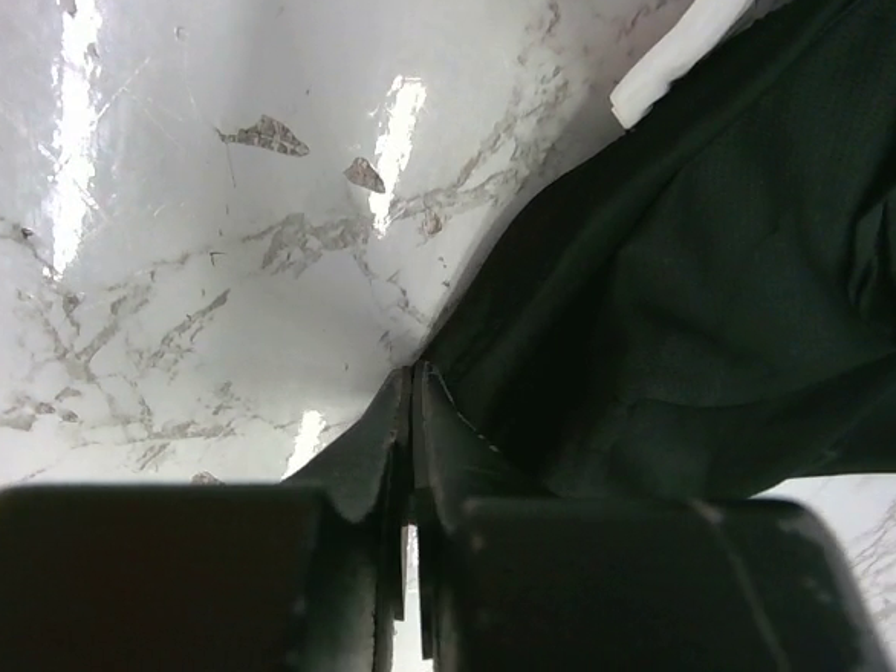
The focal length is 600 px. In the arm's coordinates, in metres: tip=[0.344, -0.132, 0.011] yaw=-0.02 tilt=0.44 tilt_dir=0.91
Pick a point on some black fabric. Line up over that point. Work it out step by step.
Black fabric: at (675, 328)
Where the gripper would land: (407, 377)
Error right in the image ~ 0.073 m
Error up in the image ~ 0.004 m
Image right, in the arm's axes = (cos(yaw), sin(yaw)) = (cos(-0.02), sin(-0.02)) = (1.000, -0.020)
Image up, in the arm's axes = (-sin(yaw), cos(yaw)) = (0.020, 1.000)
Move = error right * image right + error up * image up = 0.073 * (1.000, -0.020) + 0.004 * (0.020, 1.000) = (0.073, 0.003) m
Target = tip + move = (0.344, -0.132) + (0.073, 0.003) = (0.417, -0.129) m
Length of the move = sqrt(0.073**2 + 0.003**2) = 0.073 m
Already lined up (within 0.02 m)? 0.073 >= 0.02, so no
